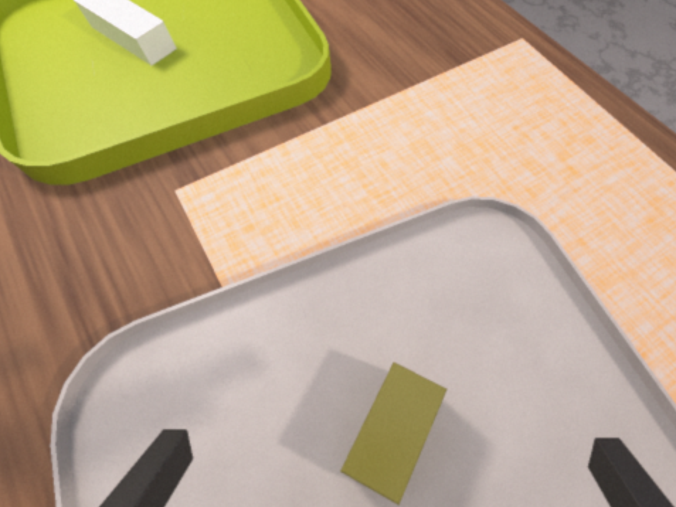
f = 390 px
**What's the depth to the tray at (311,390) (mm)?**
It's 195 mm away.

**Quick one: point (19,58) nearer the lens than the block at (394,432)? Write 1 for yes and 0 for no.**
0

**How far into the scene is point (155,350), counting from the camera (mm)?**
Depth: 212 mm.

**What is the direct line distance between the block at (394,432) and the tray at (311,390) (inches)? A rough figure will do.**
Somewhere around 2 in.

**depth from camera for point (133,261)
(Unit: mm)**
About 242 mm.

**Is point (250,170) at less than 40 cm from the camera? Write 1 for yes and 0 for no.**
1

